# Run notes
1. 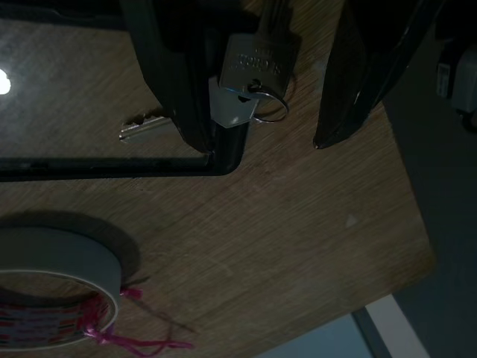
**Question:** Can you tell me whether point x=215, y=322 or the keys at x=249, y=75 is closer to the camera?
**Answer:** The keys at x=249, y=75

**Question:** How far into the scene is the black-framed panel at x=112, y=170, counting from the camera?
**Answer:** 13.1 centimetres

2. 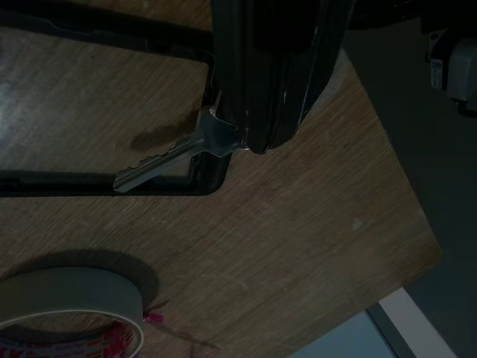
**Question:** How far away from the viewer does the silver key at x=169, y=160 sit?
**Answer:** 10.8 centimetres

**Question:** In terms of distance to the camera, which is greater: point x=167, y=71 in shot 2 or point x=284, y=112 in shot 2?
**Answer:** Point x=167, y=71 in shot 2

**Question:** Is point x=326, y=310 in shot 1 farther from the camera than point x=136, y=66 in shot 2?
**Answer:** Yes

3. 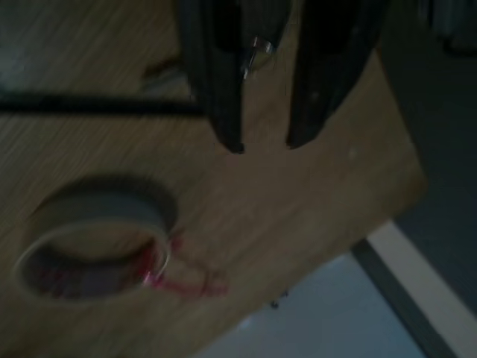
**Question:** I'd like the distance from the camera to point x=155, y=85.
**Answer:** 13.8 centimetres

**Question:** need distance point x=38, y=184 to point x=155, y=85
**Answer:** 8.1 centimetres

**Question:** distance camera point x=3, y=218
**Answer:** 15.8 centimetres

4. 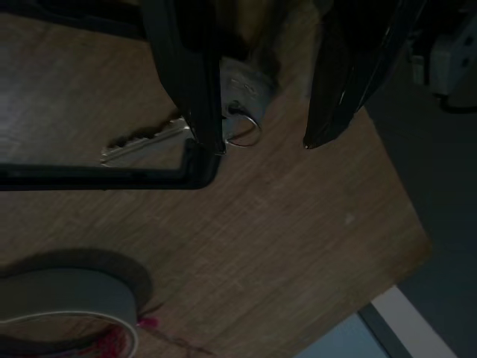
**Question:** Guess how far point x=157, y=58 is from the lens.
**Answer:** 6.8 centimetres

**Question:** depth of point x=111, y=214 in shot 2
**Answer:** 13.9 centimetres

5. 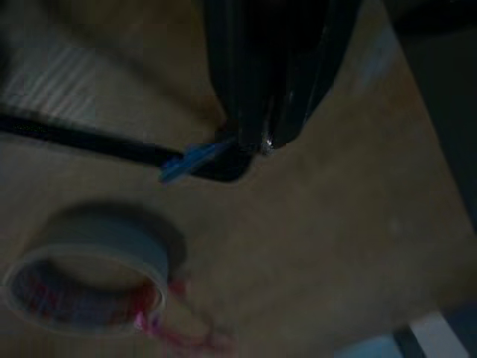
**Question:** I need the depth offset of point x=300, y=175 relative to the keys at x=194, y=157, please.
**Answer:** 2.3 centimetres

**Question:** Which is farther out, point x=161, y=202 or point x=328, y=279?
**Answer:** Point x=328, y=279

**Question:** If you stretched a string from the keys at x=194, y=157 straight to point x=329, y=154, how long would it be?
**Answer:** 7.4 centimetres

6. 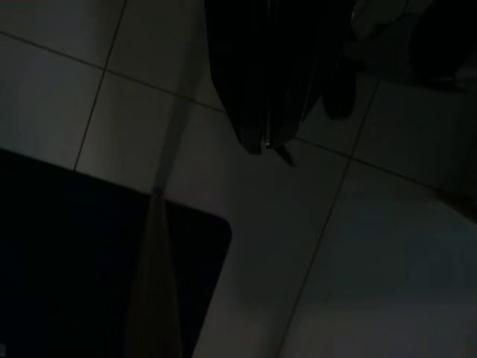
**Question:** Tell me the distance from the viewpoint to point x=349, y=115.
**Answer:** 66.6 centimetres

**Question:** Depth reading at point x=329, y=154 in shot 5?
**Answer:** 16.2 centimetres

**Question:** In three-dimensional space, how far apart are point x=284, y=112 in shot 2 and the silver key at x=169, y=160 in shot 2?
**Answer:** 4.9 centimetres

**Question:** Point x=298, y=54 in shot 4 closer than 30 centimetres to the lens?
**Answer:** Yes

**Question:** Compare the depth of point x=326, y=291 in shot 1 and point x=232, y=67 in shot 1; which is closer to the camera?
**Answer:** Point x=232, y=67 in shot 1

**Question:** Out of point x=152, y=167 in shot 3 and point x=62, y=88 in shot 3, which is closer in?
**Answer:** Point x=62, y=88 in shot 3

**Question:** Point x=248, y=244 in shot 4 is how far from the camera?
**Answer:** 19.2 centimetres

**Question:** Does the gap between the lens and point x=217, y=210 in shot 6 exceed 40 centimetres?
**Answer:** Yes

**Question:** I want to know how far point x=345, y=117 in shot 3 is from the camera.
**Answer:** 20.8 centimetres

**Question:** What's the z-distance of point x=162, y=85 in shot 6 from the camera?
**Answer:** 63.5 centimetres

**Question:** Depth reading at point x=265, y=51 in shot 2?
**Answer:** 6.3 centimetres

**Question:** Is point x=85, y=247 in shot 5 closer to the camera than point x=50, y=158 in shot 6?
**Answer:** Yes

